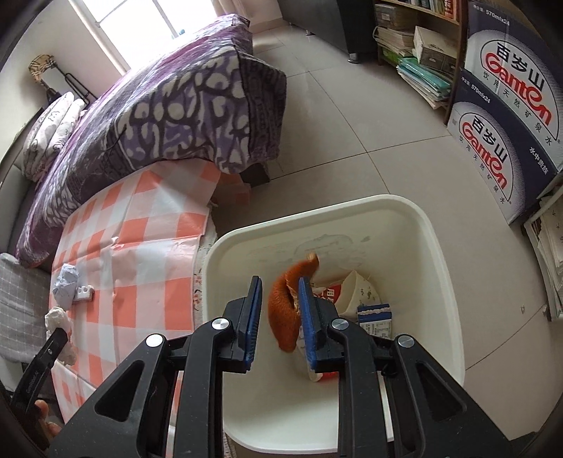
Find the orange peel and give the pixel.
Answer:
(283, 310)

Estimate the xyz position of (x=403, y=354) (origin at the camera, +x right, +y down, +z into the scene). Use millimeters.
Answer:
(43, 43, 58)

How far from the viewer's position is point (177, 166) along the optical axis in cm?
38.6

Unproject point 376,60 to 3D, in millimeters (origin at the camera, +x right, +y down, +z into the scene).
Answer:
(465, -831, 740)

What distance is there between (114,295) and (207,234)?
0.171m

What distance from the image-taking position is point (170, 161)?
38.5 centimetres

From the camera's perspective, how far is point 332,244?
0.253m

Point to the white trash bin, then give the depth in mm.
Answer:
[420, 270], 185 mm

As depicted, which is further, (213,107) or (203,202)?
(203,202)

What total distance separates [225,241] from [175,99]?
289 mm

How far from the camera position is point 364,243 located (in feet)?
0.857

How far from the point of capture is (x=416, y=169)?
0.475 meters

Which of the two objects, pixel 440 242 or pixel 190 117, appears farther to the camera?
pixel 440 242

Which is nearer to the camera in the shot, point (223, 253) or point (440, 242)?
point (223, 253)

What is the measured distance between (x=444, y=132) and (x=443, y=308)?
2.100 ft

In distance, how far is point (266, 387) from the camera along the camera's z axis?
0.235 meters

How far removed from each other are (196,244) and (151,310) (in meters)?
0.099

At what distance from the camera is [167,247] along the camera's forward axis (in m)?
0.242

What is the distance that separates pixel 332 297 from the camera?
0.361 metres
